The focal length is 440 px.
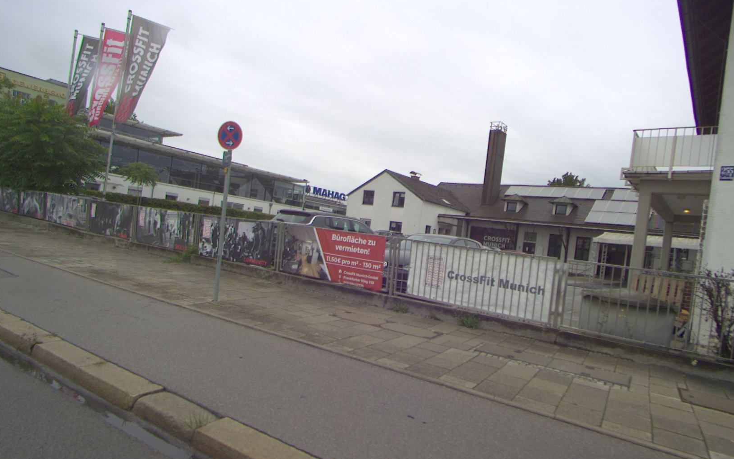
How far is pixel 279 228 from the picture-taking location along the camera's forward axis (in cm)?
944

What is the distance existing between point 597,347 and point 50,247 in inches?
521

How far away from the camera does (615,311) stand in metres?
6.09

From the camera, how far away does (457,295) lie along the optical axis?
23.5 feet

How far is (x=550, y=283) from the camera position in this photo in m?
6.40

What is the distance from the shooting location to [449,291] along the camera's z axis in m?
7.29

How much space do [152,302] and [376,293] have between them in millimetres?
3586

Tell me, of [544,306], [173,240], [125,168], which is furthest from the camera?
[125,168]

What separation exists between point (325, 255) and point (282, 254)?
1.19 m

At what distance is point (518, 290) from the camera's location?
6593 millimetres

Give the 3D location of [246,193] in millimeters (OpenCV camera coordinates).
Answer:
(-17064, -4839, 64162)

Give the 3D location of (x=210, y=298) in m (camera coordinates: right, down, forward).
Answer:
(-2.50, 1.08, 7.19)

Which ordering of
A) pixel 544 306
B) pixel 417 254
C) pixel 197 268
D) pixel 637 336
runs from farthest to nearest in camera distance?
1. pixel 197 268
2. pixel 417 254
3. pixel 544 306
4. pixel 637 336

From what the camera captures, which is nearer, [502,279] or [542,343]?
[542,343]

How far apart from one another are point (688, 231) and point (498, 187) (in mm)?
18715

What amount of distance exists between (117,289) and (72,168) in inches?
459

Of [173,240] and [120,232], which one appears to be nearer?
[173,240]

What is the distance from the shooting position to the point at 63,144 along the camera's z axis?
16.6 m

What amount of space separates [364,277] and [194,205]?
43039mm

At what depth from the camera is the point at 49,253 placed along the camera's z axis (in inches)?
430

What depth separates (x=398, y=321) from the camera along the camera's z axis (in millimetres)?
6828

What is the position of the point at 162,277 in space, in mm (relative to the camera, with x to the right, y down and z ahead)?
(-4030, 922, 8941)
